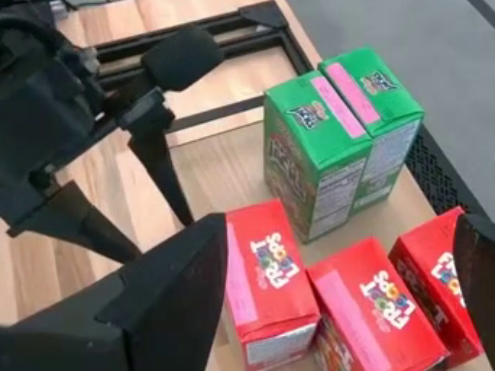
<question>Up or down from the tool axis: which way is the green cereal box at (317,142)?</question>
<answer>In the gripper frame, the vertical direction toward the green cereal box at (317,142) is down.</answer>
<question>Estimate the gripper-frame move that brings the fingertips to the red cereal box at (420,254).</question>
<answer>About 5.4 cm to the right, 8.3 cm down and 12.2 cm forward.</answer>
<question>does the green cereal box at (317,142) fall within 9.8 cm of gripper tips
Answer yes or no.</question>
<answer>No.</answer>
